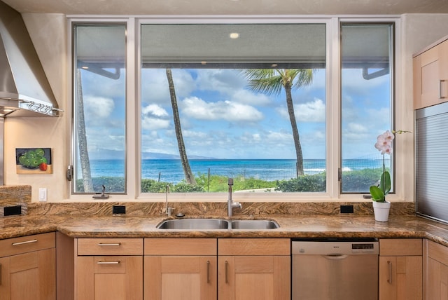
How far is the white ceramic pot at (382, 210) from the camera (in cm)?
234.2
